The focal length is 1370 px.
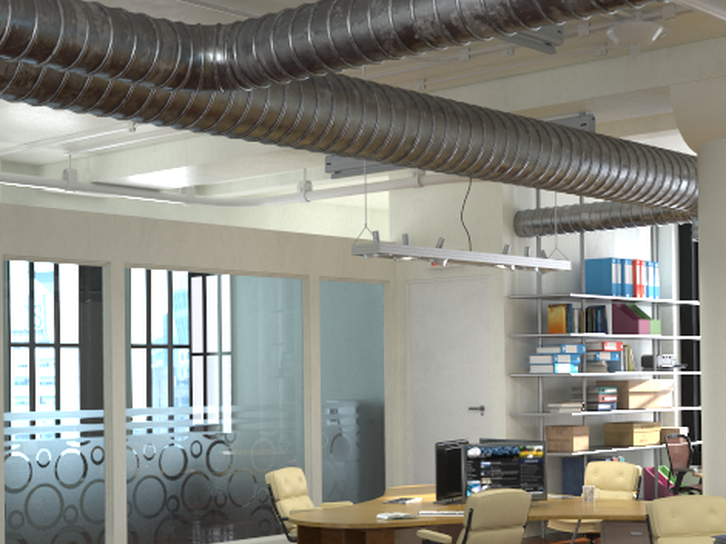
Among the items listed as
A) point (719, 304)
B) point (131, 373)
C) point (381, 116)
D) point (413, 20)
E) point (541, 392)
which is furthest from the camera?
point (541, 392)

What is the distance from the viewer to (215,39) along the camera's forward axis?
6.99 m

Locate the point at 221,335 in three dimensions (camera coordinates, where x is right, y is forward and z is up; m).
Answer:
(-1.53, 14.51, -0.68)

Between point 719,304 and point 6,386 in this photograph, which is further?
point 6,386

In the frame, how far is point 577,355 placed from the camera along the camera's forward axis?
16.0m

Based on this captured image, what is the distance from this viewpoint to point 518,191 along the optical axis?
16.2 m

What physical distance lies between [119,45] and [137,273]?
7226 mm

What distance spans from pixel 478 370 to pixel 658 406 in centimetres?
258

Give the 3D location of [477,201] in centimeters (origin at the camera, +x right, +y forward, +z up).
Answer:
(129, 1610, 81)

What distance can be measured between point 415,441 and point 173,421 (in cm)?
371

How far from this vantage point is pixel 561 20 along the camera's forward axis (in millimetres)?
5946

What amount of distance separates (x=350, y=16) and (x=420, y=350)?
33.9 ft

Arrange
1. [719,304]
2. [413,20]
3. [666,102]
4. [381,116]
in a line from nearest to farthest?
[413,20], [381,116], [719,304], [666,102]

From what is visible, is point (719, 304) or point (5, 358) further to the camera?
point (5, 358)

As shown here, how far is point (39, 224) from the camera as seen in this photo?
1263 centimetres

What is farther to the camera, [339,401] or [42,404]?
[339,401]

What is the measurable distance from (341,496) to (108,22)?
10.1 metres

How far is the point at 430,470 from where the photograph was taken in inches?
644

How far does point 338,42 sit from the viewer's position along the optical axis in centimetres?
654

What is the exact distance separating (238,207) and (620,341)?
5.16 m

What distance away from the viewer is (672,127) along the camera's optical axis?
1400 cm

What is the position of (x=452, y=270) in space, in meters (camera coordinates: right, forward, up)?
(1.02, 16.28, 0.01)

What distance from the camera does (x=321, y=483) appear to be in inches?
610
